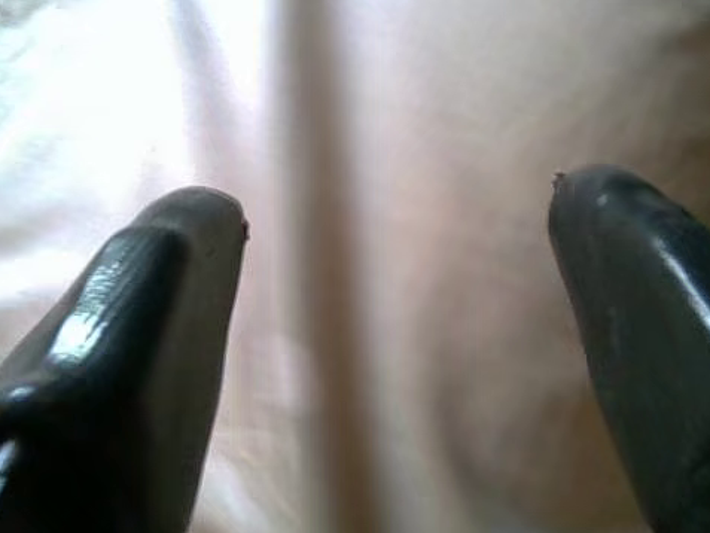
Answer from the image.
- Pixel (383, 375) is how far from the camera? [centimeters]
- 14.6cm.
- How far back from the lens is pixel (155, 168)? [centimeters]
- 23.0cm.
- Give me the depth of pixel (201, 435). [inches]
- 3.0in.
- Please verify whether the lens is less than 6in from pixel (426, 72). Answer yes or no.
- No.
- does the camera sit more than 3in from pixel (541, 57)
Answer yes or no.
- Yes.
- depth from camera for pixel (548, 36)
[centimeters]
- 18.4cm.
